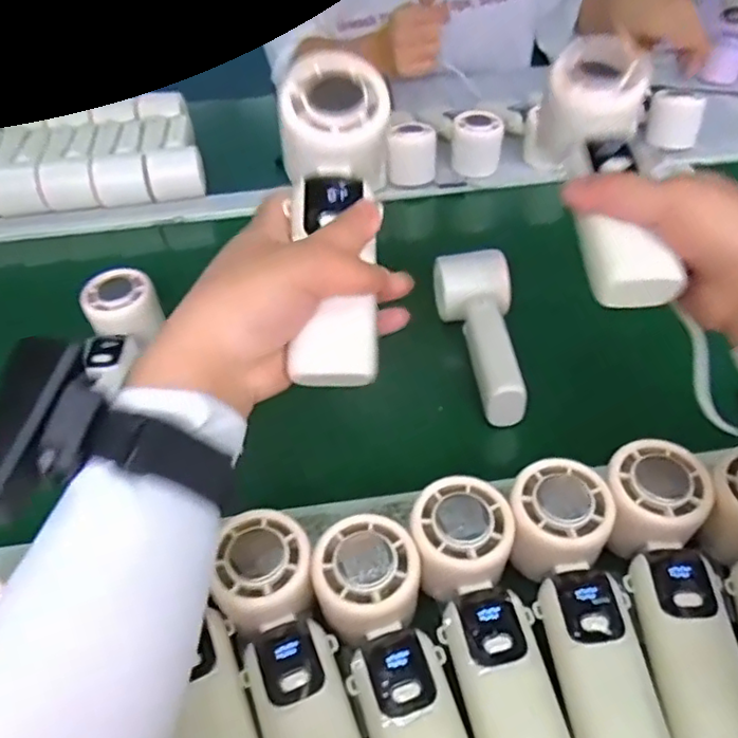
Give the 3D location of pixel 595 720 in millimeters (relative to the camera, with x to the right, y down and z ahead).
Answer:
(106, 164, 309)

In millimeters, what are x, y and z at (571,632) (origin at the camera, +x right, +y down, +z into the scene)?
(101, 131, 329)

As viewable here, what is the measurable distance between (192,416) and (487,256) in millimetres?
344

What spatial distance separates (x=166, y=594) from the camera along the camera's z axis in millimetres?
259

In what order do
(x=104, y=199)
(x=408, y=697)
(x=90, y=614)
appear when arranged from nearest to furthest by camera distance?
(x=90, y=614) < (x=408, y=697) < (x=104, y=199)

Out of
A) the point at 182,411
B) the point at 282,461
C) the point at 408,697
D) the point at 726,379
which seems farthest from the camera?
the point at 282,461

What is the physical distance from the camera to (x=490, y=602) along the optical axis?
343mm

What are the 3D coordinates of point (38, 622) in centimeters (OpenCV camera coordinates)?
(-11.6, 8.9, 23.3)

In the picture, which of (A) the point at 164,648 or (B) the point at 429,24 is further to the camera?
(B) the point at 429,24

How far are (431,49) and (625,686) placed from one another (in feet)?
2.360

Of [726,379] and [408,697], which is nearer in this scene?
[408,697]

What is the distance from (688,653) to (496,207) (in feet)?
1.772

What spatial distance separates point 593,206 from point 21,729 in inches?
13.02

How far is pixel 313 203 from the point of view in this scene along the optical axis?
32.8 cm

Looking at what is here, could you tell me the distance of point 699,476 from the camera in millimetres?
368

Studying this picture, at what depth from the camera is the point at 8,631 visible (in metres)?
0.229

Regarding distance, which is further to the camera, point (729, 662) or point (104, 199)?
point (104, 199)

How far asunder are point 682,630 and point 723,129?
2.223ft

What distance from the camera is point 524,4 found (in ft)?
3.041

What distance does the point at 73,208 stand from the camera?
722 mm

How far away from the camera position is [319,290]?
29.2cm

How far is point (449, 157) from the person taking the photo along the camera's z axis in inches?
30.00

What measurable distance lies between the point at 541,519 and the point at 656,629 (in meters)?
0.075
